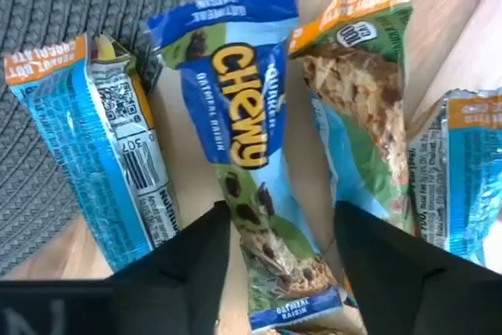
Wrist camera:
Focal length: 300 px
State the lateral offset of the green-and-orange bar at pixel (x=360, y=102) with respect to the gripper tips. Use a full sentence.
The lateral shift required before the jaws line up with the green-and-orange bar at pixel (x=360, y=102) is 17mm right.
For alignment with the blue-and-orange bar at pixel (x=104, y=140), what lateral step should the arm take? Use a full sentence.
The left-right offset of the blue-and-orange bar at pixel (x=104, y=140) with respect to the end effector is 58mm left.
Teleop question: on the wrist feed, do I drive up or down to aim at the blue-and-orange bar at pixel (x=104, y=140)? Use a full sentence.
From the wrist cam's viewpoint, getting the tool on the blue-and-orange bar at pixel (x=104, y=140) means going up.
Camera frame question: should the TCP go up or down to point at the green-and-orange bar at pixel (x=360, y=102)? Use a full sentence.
Pointing the TCP at the green-and-orange bar at pixel (x=360, y=102) means moving it in the image up.
